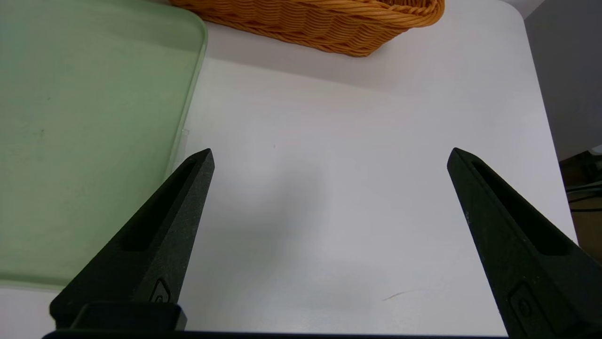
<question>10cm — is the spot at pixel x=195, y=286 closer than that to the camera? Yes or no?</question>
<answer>no</answer>
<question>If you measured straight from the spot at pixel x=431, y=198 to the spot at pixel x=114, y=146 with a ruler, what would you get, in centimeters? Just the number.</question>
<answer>29.0</answer>
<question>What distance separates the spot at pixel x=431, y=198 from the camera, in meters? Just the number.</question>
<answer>0.296</answer>
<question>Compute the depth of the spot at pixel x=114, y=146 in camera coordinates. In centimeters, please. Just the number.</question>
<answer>25.5</answer>
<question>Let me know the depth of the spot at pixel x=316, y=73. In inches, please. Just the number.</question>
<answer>12.9</answer>
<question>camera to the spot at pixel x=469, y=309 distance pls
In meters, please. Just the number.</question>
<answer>0.261</answer>
